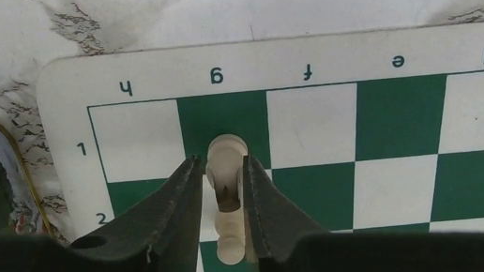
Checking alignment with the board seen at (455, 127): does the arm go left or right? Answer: Right
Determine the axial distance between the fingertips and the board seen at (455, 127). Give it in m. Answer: 0.025 m
